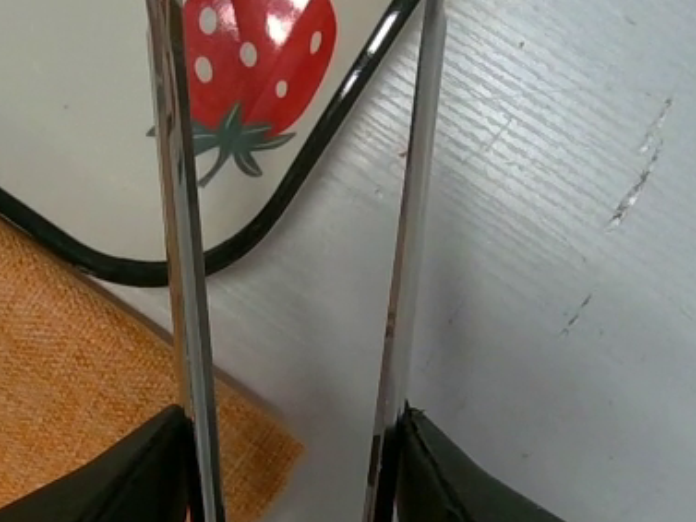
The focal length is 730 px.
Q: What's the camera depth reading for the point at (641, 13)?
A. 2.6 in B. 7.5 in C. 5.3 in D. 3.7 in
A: B. 7.5 in
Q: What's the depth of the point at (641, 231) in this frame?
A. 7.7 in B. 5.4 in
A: A. 7.7 in
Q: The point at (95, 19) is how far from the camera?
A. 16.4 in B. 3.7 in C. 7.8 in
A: C. 7.8 in
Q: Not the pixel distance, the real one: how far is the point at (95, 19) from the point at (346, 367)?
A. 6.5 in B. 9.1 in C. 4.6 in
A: C. 4.6 in
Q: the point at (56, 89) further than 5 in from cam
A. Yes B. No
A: A. Yes
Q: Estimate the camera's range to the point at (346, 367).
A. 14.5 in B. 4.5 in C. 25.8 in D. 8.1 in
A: D. 8.1 in
